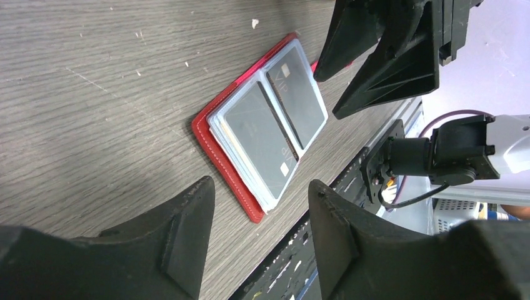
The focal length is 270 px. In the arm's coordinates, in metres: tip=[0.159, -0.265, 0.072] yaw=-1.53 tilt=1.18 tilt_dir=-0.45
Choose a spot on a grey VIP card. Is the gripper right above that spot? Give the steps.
Grey VIP card: pixel (287, 77)
Spot straight below the gripper: (198, 181)
Offset right in the picture ≈ 0.083 m
Offset up in the picture ≈ 0.093 m
Picture right, in the arm's axes = (cos(yaw), sin(yaw)) = (cos(-1.53), sin(-1.53)) = (0.041, -0.999)
Picture up, in the arm's axes = (-sin(yaw), cos(yaw)) = (0.999, 0.041)
Move = offset right × picture right + offset up × picture up = 0.083 × (0.041, -0.999) + 0.093 × (0.999, 0.041) = (0.096, -0.079) m
Goal = tip + move = (0.159, -0.265) + (0.096, -0.079) = (0.255, -0.344) m
Distance to move = √(0.096² + (-0.079)²) = 0.124 m
Lined up (within 0.02 m)? 0.124 ≥ 0.02, so no
